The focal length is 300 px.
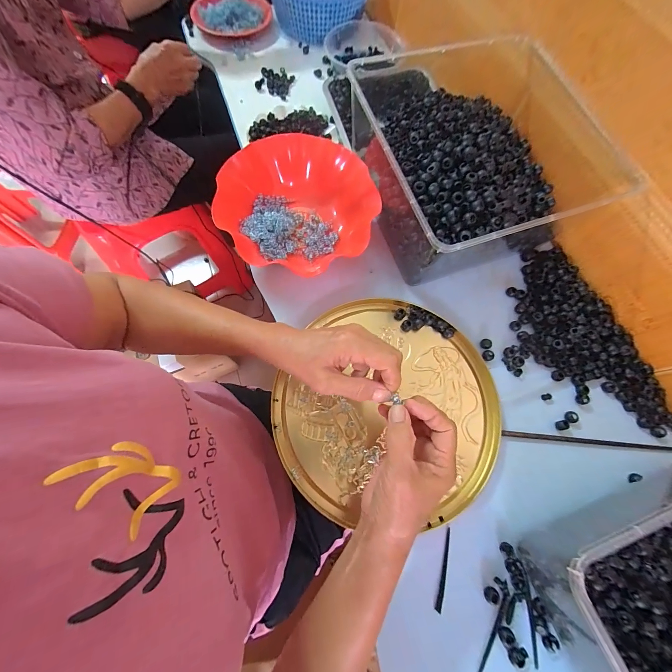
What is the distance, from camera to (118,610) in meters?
0.142

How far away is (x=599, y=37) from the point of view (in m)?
0.363

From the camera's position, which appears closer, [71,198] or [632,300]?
[632,300]

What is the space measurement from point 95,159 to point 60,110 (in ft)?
0.247

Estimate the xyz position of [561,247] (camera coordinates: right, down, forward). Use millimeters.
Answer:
(364, -143, 478)

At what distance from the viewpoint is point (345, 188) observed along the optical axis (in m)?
0.467

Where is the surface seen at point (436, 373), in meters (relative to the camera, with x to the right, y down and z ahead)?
(0.143, 0.054, 0.422)

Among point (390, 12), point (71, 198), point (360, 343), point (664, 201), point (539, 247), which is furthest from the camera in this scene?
point (390, 12)

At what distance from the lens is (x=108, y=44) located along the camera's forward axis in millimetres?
919

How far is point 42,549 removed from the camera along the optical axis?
5.14 inches

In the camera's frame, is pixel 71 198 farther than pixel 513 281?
Yes

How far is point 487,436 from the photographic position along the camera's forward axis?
15.36 inches

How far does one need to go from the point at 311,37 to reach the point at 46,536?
1016mm

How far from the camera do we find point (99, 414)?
17.8cm

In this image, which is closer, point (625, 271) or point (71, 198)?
point (625, 271)

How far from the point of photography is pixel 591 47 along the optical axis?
37.6 centimetres

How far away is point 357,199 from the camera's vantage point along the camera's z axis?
447 mm

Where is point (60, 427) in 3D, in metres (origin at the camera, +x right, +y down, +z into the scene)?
(-0.148, 0.049, 0.159)

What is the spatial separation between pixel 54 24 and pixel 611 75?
93.4 cm

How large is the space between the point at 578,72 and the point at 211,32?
0.797 meters

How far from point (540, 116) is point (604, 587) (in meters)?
0.622

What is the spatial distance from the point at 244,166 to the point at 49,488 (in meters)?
0.447

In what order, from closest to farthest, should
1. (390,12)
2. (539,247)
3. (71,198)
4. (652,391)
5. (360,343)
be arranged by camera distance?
(360,343)
(652,391)
(539,247)
(71,198)
(390,12)
